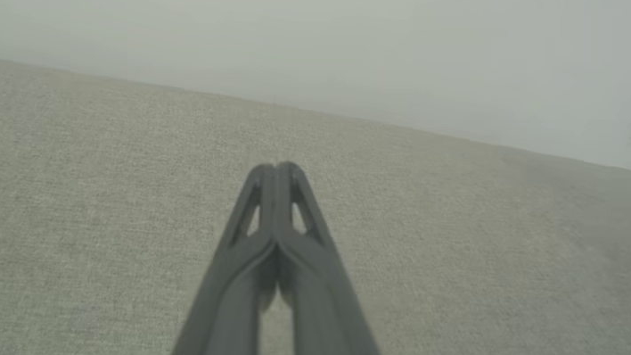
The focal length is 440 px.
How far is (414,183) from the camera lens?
0.37m

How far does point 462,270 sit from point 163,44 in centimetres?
45.5

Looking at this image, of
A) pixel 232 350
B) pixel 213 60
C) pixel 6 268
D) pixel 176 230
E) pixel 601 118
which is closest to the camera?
pixel 232 350

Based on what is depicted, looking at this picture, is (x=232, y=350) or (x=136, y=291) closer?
(x=232, y=350)

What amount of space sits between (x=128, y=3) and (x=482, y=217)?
1.527ft

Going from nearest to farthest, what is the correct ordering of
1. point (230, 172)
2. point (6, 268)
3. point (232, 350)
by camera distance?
point (232, 350) < point (6, 268) < point (230, 172)

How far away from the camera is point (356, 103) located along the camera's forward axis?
0.66 meters

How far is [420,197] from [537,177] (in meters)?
0.18

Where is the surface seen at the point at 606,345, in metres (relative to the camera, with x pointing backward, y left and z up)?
(-0.277, -0.177, -0.102)

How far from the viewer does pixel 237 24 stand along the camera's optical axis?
55.4 centimetres

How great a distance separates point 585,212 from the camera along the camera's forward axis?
1.369ft

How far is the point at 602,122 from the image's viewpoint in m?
0.76

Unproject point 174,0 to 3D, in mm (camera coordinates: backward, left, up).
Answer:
(-521, 175, 220)

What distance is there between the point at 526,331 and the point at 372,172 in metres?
0.16

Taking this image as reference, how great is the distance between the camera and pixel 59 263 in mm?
214

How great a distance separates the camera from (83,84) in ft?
1.26

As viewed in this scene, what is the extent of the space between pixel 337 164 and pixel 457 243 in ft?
0.36

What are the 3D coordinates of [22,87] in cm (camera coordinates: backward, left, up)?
(-34.8, 24.4, 7.4)

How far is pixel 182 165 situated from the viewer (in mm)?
304

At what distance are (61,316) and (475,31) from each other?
23.90 inches

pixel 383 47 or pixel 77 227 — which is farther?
pixel 383 47

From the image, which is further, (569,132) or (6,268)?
(569,132)

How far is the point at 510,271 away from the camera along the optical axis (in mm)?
309
